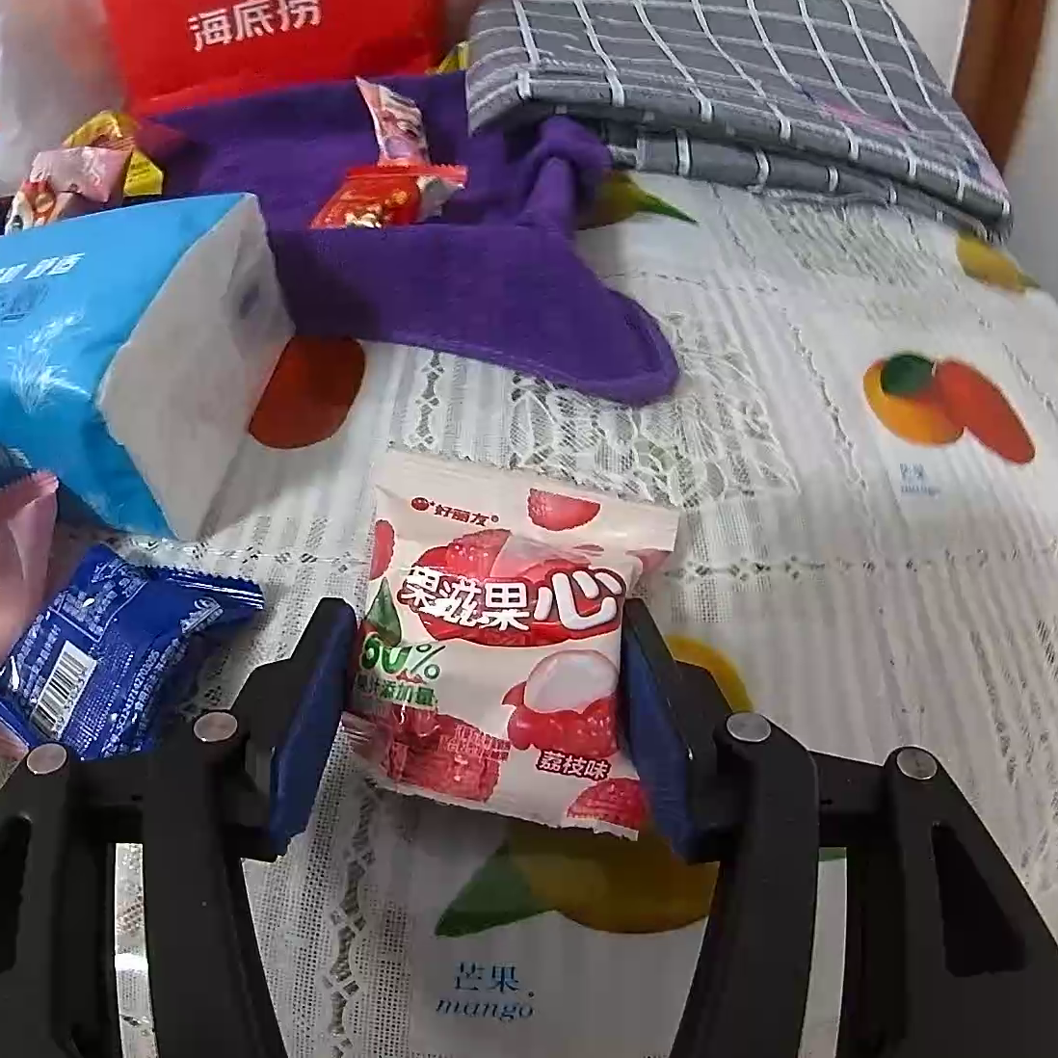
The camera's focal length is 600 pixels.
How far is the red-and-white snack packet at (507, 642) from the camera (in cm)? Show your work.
Real size ≈ 4.7 cm
Endpoints: (361, 624), (620, 656)
Apparent size = √((620 - 361)² + (656 - 624)²) = 261 px
Depth = focal length · real size / apparent size = 600 · 4.7 / 261 = 10.8 cm
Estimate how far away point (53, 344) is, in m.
0.107
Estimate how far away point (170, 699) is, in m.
0.106
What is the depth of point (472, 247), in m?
0.160
